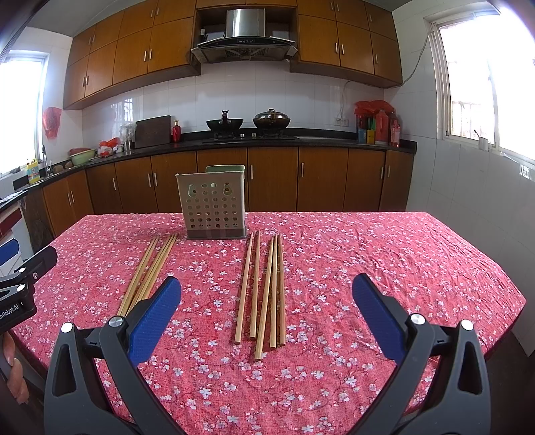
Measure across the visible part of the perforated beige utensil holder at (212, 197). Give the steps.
Actual size ≈ 13.1 cm
Edges: (180, 203), (244, 201)
Apparent size = √((244 - 180)² + (203 - 201)²) = 64 px
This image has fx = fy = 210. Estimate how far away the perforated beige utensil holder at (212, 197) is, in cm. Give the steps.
Distance from the camera = focal length × actual size / apparent size = 210 × 13.1 / 64 = 43.0 cm
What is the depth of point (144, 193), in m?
1.496
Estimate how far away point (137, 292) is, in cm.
26.2
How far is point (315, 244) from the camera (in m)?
0.421
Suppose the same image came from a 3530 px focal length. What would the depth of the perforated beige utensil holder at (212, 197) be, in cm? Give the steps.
Distance from the camera = focal length × actual size / apparent size = 3530 × 13.1 / 64 = 722.5 cm
